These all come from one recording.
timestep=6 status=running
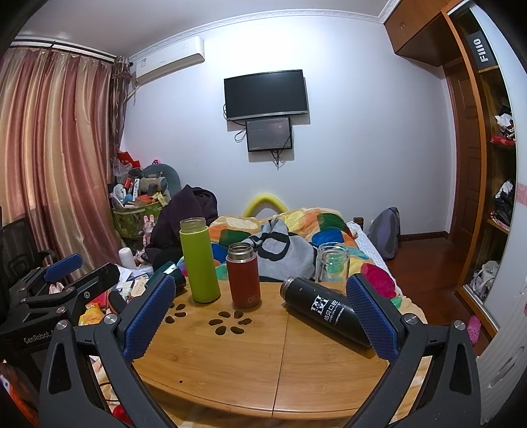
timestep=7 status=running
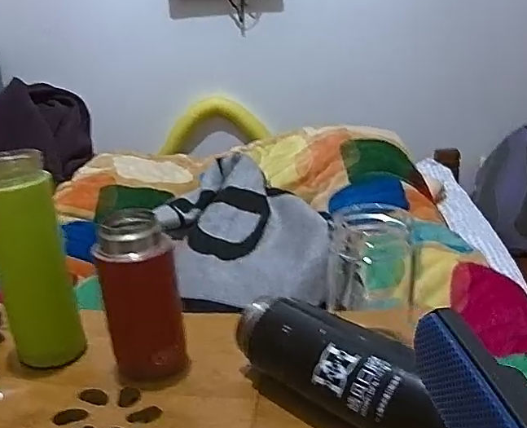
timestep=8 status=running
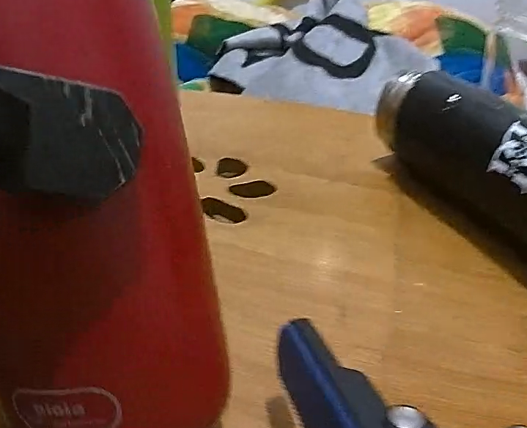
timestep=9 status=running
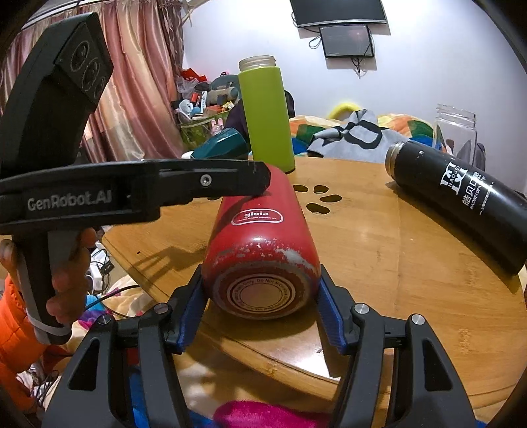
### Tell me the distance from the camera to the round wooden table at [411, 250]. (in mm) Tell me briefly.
Maybe 134 millimeters.

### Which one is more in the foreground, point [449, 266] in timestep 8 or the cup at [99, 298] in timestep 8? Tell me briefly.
Going with the cup at [99, 298] in timestep 8.

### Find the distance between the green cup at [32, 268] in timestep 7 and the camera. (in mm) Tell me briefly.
About 372 millimeters from the camera.

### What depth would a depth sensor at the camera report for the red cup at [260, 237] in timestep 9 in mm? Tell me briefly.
Its depth is about 87 millimeters.

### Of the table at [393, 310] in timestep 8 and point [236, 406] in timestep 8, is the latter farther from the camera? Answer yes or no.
No

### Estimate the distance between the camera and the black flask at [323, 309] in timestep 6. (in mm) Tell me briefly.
It's about 300 millimeters away.

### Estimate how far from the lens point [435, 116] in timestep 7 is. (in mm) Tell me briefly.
That's 1894 millimeters.

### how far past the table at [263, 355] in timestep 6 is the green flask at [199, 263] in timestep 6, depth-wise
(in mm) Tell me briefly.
It's 134 millimeters farther away.

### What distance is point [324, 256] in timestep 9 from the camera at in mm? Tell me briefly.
Close to 151 millimeters.

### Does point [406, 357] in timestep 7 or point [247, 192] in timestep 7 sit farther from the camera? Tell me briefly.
Point [247, 192] in timestep 7.

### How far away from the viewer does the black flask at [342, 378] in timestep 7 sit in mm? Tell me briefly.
Maybe 306 millimeters.

